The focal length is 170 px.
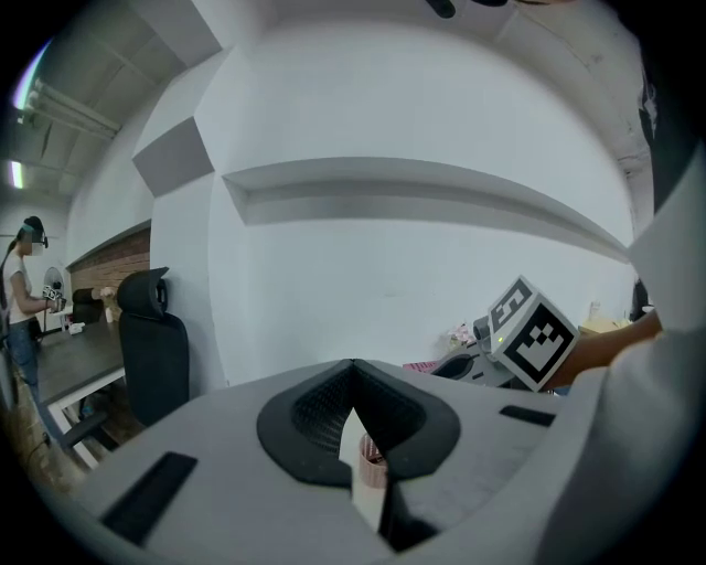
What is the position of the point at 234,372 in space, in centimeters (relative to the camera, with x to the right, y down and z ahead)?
(-44.6, 34.8, 50.2)

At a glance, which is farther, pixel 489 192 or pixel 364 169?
pixel 489 192

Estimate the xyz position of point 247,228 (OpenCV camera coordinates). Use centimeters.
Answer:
(-42.8, -21.0, 59.6)

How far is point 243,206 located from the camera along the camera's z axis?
566 mm

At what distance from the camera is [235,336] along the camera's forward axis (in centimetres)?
53.4

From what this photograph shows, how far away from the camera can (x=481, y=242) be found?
584 millimetres

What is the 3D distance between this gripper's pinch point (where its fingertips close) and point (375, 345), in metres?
0.564

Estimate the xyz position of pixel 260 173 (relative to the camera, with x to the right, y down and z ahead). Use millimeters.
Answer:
(-311, -361, 464)

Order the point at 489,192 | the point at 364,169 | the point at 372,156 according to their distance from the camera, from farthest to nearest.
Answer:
the point at 489,192 → the point at 364,169 → the point at 372,156

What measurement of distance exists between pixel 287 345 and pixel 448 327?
669mm

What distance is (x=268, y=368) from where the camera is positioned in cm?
65.1

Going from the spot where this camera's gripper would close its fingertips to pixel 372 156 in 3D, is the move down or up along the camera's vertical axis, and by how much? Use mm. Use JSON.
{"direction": "up", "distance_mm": 411}

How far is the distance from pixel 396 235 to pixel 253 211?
577 millimetres

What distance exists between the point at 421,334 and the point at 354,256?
40.9cm

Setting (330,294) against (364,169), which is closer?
(364,169)

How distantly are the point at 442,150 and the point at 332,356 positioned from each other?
837 millimetres

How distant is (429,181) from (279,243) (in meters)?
0.614

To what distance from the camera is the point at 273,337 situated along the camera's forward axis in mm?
635

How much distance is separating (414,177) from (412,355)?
689 millimetres

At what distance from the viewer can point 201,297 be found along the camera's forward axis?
0.429 metres

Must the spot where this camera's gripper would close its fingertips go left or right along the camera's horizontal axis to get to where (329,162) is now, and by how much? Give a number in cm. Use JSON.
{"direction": "left", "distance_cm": 8.0}

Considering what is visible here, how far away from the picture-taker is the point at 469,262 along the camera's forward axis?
593 millimetres

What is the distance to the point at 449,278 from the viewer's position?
60.0 cm

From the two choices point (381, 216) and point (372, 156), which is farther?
point (381, 216)

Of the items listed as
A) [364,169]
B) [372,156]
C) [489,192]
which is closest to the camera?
[372,156]

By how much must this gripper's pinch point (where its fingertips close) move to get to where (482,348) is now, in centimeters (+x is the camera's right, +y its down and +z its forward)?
(14.4, 2.6, 4.9)

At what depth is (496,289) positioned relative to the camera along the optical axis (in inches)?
23.63
